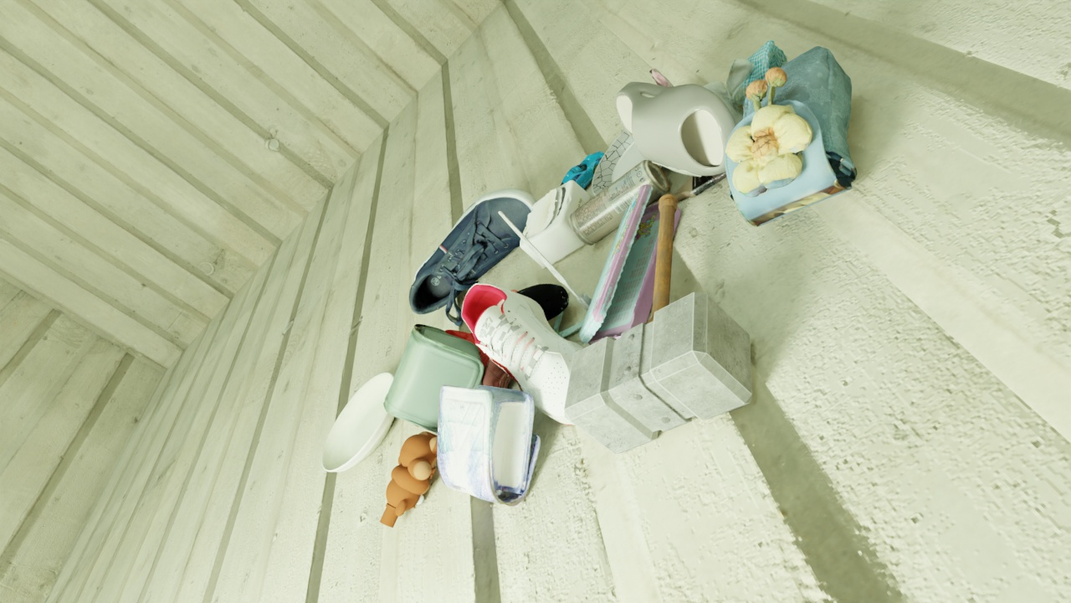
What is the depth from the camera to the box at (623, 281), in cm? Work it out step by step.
Edge pixels: (657, 203), (607, 336)
Physical size across the line of sight ≈ 17.0 cm
Size in pixels = √((657 − 607)² + (336 − 203)²) = 142 px
Focal length ≈ 770 px
Depth = focal length × physical size / size in pixels = 770 × 17.0 / 142 = 92.2 cm
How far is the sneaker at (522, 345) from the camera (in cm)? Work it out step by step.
Edge pixels: (461, 312), (571, 422)
Physical size across the line of sight ≈ 18.0 cm
Size in pixels = √((571 − 461)² + (422 − 312)²) = 156 px
Depth = focal length × physical size / size in pixels = 770 × 18.0 / 156 = 88.8 cm
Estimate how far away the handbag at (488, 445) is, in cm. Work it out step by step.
Edge pixels: (490, 386), (490, 502)
Physical size across the line of sight ≈ 13.4 cm
Size in pixels = 502 − 386 = 116 px
Depth = focal length × physical size / size in pixels = 770 × 13.4 / 116 = 88.9 cm
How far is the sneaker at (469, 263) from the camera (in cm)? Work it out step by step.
Edge pixels: (515, 190), (425, 314)
Physical size across the line of sight ≈ 24.9 cm
Size in pixels = √((515 − 425)² + (314 − 190)²) = 153 px
Depth = focal length × physical size / size in pixels = 770 × 24.9 / 153 = 125.3 cm
